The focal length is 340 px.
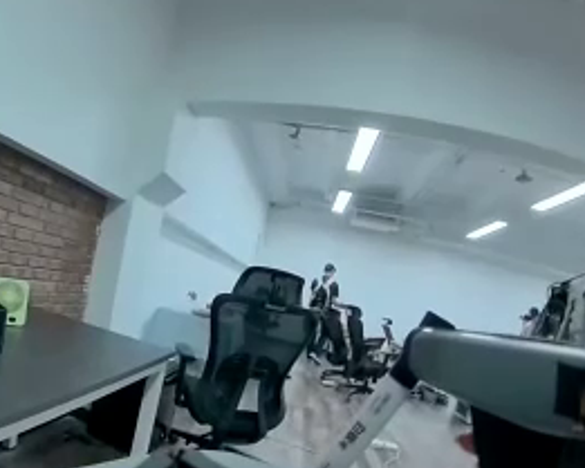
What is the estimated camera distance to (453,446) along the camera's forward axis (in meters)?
3.039

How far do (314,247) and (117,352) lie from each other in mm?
5039

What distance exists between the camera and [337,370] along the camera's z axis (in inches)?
182.19

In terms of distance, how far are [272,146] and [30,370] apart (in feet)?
14.892

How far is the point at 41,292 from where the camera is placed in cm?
133.7

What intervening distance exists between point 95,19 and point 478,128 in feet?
6.908

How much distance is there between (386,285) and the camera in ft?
18.912

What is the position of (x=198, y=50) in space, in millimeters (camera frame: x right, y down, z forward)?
(-558, -1251, 2119)

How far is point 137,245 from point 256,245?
3.951 m

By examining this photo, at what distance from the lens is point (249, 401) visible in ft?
4.743

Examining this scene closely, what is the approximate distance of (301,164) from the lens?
5.350 metres

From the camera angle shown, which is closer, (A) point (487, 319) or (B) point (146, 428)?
(B) point (146, 428)

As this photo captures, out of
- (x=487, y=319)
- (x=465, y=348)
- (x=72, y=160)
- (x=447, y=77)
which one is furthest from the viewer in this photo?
(x=487, y=319)

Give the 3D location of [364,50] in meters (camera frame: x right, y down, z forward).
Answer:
(0.478, -1.119, 2.077)

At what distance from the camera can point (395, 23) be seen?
2107 millimetres

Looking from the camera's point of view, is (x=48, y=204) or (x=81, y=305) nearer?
(x=48, y=204)

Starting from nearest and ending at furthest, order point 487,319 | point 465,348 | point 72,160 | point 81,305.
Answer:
1. point 465,348
2. point 72,160
3. point 81,305
4. point 487,319

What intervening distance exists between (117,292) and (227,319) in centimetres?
78.6

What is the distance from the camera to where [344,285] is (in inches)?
226.05

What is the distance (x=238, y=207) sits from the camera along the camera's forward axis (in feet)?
15.063

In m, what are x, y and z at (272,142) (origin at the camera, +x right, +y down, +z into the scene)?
(-0.243, -1.249, 4.661)

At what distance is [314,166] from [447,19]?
3.368 m

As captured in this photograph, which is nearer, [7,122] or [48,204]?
[7,122]
